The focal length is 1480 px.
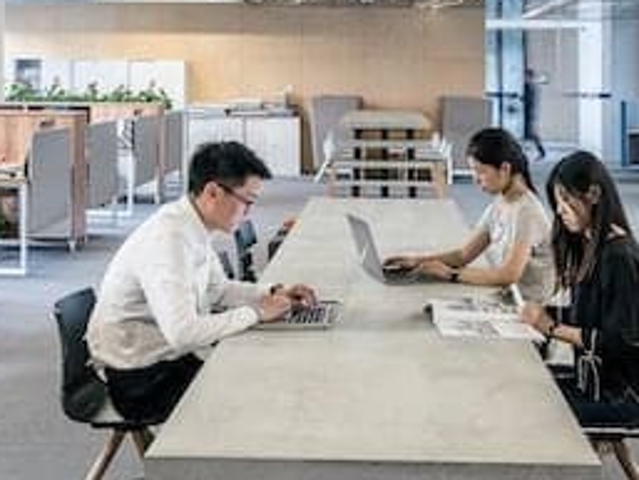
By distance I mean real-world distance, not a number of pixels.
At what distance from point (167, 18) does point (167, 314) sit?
21.5m

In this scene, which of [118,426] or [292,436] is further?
[118,426]

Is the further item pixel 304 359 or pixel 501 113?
pixel 501 113

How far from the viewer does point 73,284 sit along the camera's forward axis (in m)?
10.7

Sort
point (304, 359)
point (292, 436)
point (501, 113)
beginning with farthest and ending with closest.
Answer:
point (501, 113) > point (304, 359) > point (292, 436)

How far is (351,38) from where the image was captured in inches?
966

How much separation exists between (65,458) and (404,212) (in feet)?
8.18

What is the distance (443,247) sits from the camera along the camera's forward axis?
5818 millimetres

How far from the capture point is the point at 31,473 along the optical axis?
5443mm

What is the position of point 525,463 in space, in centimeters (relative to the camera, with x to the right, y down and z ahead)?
(35, 37, 247)

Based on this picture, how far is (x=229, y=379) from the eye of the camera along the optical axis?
3.17 m

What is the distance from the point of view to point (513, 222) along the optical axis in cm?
531

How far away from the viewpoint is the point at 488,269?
16.5 feet

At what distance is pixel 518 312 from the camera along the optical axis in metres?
4.07

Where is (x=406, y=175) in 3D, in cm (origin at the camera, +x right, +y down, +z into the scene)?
(62, -46, 1044)

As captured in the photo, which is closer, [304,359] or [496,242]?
[304,359]

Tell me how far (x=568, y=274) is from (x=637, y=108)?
19522 mm

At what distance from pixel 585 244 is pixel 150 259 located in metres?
1.35

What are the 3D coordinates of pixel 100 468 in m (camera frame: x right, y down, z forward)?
(-0.62, 0.65, 4.30)

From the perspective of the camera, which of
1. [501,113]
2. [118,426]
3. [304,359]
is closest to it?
[304,359]

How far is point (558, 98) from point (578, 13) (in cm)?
135

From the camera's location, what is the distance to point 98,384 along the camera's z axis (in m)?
4.34

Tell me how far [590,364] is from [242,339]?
102cm
